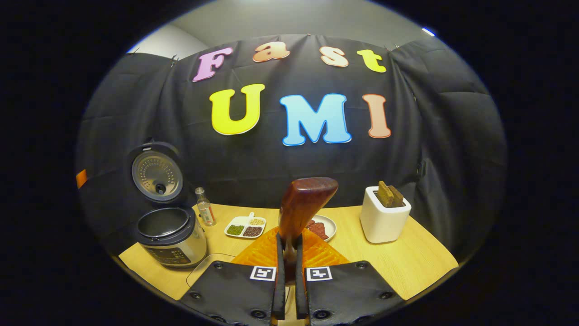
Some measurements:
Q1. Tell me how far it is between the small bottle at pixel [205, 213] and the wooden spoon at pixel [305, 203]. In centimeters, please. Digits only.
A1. 60.1

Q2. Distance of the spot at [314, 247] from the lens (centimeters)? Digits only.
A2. 9.3

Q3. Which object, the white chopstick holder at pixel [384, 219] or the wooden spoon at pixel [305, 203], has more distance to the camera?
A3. white chopstick holder

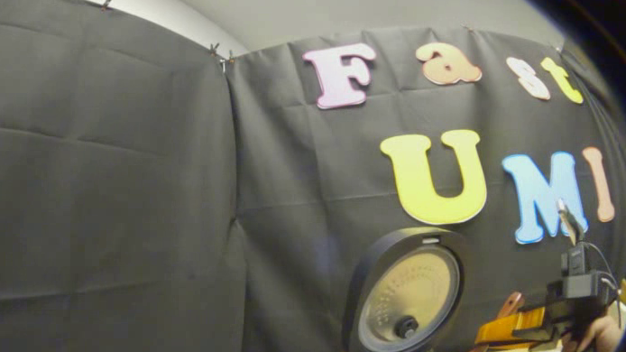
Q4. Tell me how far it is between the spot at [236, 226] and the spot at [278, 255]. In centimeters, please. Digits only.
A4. 18.6

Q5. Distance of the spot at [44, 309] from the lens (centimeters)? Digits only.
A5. 30.7

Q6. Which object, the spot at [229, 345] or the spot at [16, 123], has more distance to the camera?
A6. spot at [229, 345]

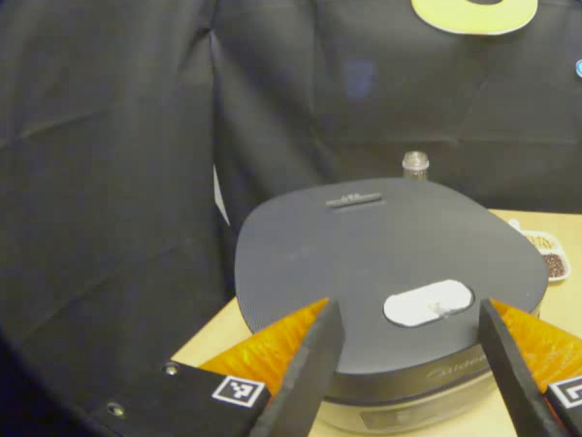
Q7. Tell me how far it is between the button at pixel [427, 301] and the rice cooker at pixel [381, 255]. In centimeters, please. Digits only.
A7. 4.9

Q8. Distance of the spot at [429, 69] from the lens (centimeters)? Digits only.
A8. 54.5

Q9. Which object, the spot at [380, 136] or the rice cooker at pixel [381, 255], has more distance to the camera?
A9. spot at [380, 136]

